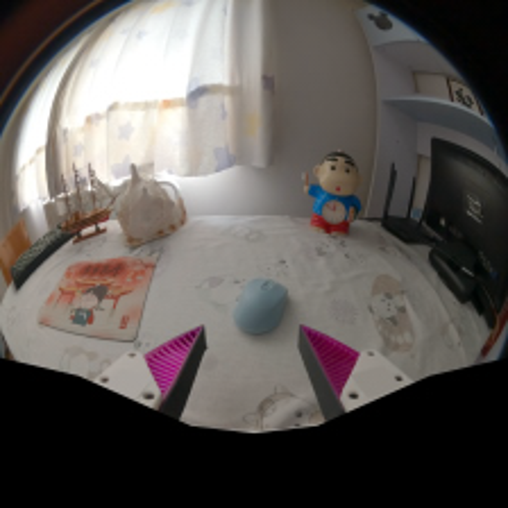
To move the cartoon doll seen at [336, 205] toward the middle of the image, do I slide it left or right? Format: JSON
=> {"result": "left"}
To put the cartoon doll dead centre, is aiming the camera a bit more to the right the correct fix? Format: JSON
=> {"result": "yes"}
